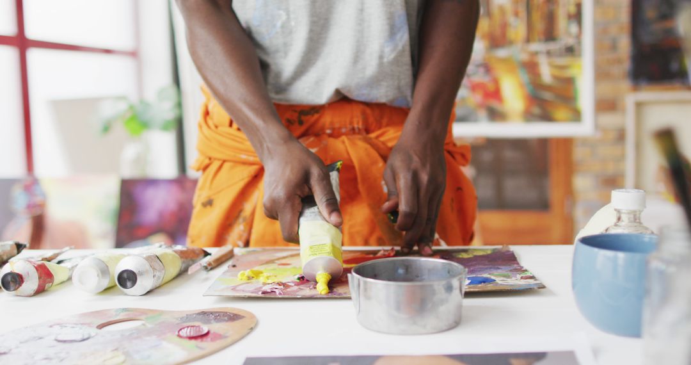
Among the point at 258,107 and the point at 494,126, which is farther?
the point at 494,126

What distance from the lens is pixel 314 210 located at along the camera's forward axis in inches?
28.2

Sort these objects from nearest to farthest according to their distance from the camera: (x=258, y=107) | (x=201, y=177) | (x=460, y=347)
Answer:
(x=460, y=347) → (x=258, y=107) → (x=201, y=177)

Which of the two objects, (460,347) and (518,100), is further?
(518,100)

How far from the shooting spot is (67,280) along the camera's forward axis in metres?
0.73

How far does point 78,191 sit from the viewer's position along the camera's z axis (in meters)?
2.01

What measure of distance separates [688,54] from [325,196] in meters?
2.91

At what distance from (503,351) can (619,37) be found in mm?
2923

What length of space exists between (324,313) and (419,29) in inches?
24.6

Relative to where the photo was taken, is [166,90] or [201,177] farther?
[166,90]

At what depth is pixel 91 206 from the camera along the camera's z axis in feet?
6.58

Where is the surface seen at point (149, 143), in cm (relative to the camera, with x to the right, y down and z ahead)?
(-106, -21, 311)

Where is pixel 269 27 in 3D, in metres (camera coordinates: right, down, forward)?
(-0.13, -0.26, 0.96)

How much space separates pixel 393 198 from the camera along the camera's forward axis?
813 millimetres

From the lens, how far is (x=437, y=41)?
3.22 ft

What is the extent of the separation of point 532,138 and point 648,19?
82cm

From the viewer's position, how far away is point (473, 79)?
293 cm

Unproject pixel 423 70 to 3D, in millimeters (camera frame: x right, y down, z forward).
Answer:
(132, -190, 971)

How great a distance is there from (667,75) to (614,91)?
265mm

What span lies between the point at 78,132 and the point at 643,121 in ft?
9.56

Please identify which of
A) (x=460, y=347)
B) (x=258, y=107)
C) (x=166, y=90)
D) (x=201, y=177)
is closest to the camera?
(x=460, y=347)

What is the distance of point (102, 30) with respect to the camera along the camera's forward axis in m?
3.01

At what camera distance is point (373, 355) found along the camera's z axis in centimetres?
47
